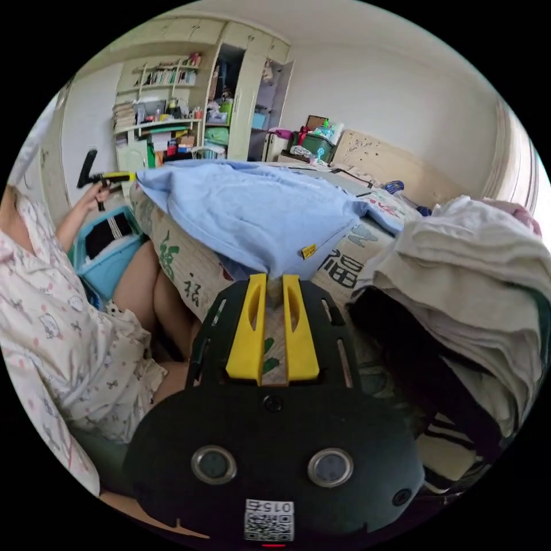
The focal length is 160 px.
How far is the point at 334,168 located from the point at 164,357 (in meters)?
2.576

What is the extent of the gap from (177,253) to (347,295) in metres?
0.390

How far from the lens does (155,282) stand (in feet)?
1.737

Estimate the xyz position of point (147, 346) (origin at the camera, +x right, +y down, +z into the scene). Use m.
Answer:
(-0.461, 0.242, 0.444)

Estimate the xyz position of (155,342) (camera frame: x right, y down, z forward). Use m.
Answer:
(-0.522, 0.274, 0.563)

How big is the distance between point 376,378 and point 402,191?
2753 mm

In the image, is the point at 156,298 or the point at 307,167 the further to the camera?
the point at 307,167

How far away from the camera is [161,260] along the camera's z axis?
0.421m

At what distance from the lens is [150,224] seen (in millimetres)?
473

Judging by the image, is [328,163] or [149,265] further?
[328,163]

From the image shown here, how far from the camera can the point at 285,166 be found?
117.0 cm

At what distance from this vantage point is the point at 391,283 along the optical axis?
13.4 centimetres

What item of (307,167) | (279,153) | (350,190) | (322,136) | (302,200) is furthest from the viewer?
(279,153)

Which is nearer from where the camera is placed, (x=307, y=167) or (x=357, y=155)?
(x=307, y=167)

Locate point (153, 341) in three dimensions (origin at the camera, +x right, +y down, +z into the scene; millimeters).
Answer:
(-517, 261, 543)

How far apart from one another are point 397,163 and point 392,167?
0.375 ft

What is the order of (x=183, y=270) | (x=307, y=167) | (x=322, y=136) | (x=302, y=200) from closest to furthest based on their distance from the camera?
1. (x=183, y=270)
2. (x=302, y=200)
3. (x=307, y=167)
4. (x=322, y=136)

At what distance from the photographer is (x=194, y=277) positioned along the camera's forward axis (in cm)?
32.1

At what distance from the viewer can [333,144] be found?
2069 millimetres

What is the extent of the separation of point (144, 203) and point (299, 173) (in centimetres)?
82.0

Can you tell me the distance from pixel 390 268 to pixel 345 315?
0.107 metres

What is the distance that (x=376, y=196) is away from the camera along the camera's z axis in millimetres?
1181

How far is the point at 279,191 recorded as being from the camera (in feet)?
1.613
